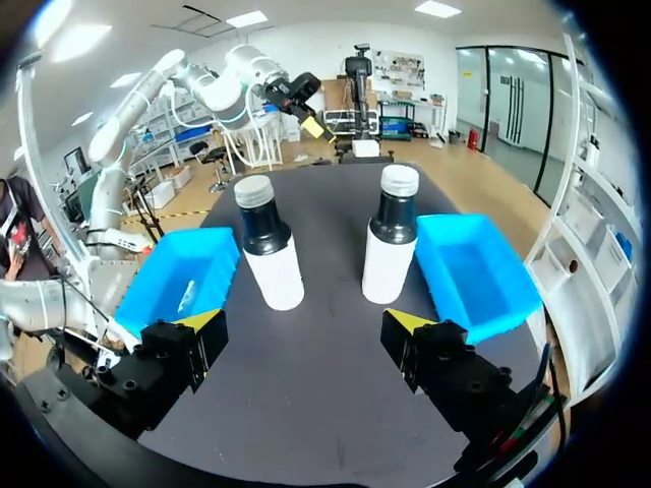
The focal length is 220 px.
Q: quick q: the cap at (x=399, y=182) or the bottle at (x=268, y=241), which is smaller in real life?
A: the cap
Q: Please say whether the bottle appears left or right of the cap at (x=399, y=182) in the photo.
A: left
